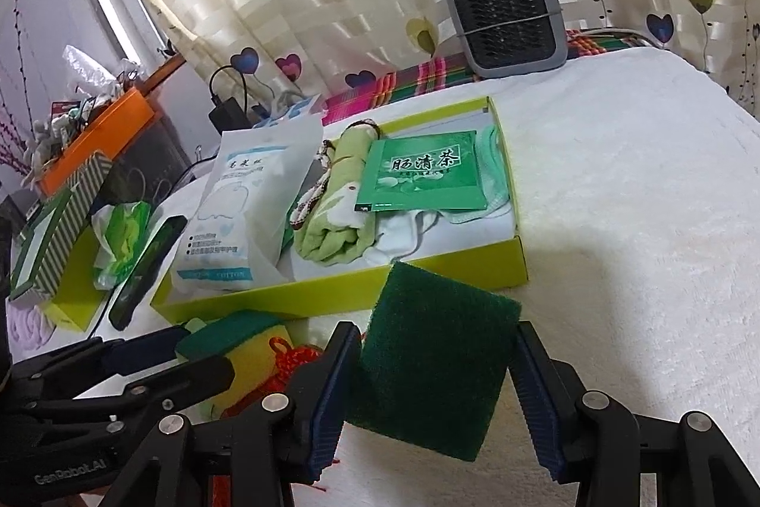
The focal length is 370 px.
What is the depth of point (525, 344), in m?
0.101
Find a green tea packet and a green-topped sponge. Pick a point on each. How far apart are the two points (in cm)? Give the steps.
Green tea packet: at (424, 171), depth ≈ 22.0 cm
Green-topped sponge: at (440, 340), depth ≈ 10.8 cm
Offset across the image ≈ 7.2 cm
Depth offset = 22.0 − 10.8 = 11.2 cm
Total distance = √(offset across the image² + depth offset²) = √(7.2² + 11.2²) = 13.3 cm
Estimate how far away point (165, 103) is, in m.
0.558
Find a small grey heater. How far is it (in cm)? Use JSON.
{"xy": [503, 4], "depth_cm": 31.8}
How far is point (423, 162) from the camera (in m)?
0.226
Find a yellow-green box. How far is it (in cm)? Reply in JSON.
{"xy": [490, 267], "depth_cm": 16.6}
